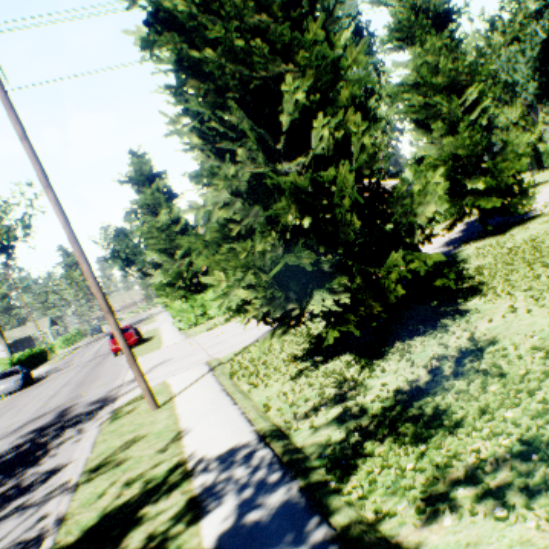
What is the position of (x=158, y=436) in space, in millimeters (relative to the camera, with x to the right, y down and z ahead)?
(-2279, 3318, 10233)

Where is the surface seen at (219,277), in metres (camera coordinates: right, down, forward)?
(-0.89, 0.09, 8.85)

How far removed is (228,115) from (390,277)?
4117 millimetres

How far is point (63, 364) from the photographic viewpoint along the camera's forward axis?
4795 centimetres

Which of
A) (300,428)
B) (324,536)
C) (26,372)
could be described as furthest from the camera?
(26,372)

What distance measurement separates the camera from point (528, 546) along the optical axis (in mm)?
3248

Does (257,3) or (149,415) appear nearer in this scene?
(257,3)

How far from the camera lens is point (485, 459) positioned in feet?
14.7

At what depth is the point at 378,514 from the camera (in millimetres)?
4494

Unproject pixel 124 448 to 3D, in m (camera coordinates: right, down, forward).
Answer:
(-2.97, 3.59, 10.39)

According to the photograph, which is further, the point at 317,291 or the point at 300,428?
the point at 317,291

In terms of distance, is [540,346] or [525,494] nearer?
[525,494]

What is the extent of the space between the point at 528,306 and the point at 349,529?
6.32 meters

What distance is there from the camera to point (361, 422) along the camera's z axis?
6.79m

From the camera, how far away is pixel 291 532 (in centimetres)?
470

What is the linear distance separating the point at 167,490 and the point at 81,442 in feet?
22.6

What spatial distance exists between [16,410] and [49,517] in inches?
786

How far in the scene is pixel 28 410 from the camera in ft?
79.4

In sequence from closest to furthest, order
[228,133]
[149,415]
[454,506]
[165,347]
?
[454,506] < [228,133] < [149,415] < [165,347]

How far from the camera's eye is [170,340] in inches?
1168

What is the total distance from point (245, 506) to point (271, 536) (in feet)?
2.96

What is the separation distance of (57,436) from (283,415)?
938cm

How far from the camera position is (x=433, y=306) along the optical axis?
11.8 meters
